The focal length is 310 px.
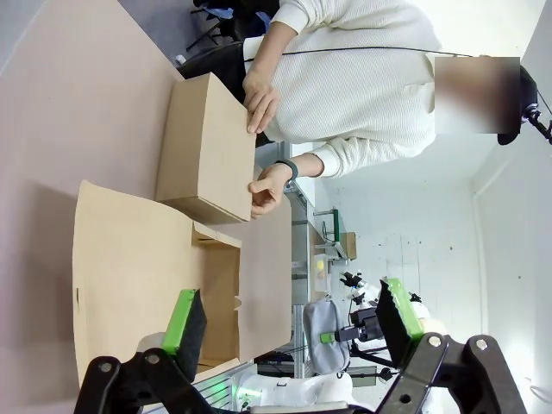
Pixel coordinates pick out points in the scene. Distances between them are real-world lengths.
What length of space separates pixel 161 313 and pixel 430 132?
82.9 centimetres

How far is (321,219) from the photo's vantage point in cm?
254.2

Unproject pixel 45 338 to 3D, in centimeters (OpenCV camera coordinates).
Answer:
(-26.0, 14.3, 26.3)

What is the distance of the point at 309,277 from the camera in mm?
2028

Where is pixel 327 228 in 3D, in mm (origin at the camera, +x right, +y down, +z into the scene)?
(441, 149, 2660)

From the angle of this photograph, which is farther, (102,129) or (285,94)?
(285,94)

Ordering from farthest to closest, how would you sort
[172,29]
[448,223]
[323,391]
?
1. [448,223]
2. [172,29]
3. [323,391]

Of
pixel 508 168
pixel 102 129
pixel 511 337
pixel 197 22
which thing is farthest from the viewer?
pixel 508 168

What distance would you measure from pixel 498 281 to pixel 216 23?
3994mm

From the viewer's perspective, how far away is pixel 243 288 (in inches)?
31.93

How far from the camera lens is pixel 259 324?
88.6 cm

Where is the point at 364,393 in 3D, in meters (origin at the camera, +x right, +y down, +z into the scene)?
(0.964, 1.985, 2.919)

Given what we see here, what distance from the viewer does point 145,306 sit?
1.081 ft

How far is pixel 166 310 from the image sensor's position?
1.203ft

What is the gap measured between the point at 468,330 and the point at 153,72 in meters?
3.983

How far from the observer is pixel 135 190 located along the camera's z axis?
1.470ft

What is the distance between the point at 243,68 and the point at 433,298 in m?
3.501

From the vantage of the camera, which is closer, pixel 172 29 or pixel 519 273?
pixel 172 29

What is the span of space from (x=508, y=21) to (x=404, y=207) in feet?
8.554

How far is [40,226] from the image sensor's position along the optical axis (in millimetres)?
282

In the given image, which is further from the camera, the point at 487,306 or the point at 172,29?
the point at 487,306

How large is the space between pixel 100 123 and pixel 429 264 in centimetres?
383.9

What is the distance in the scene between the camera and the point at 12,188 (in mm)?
246
